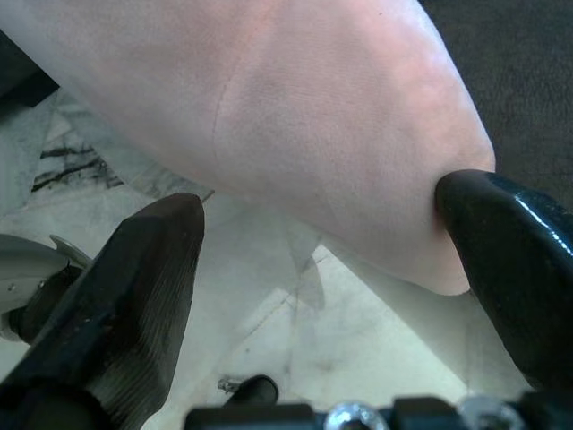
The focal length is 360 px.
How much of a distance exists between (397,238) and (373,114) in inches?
1.45

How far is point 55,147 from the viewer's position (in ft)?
2.490

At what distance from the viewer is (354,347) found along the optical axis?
0.571 m

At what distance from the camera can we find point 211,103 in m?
0.099

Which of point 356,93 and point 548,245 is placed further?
point 356,93

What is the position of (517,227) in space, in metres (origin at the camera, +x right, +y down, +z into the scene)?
(0.044, 0.004, 0.068)

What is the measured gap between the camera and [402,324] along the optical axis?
0.557m

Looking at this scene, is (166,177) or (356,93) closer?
(356,93)

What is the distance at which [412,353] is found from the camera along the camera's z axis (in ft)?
1.797

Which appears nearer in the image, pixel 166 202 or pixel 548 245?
pixel 548 245

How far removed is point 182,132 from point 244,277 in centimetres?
54.0

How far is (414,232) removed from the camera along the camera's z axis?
0.334ft

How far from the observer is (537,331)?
6.4 centimetres

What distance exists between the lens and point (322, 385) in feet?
1.860

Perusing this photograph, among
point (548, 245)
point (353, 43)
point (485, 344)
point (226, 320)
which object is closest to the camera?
point (548, 245)

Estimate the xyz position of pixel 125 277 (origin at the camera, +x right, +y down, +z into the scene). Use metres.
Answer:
(-0.027, 0.012, 0.059)

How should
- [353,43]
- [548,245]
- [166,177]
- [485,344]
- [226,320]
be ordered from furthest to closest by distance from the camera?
[166,177] → [226,320] → [485,344] → [353,43] → [548,245]

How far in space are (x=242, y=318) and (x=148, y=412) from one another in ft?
1.872

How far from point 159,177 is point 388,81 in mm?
670

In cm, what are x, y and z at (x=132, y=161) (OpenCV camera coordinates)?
(-30.8, -8.9, 71.6)

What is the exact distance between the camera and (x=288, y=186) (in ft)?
0.334

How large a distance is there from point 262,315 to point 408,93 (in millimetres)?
568
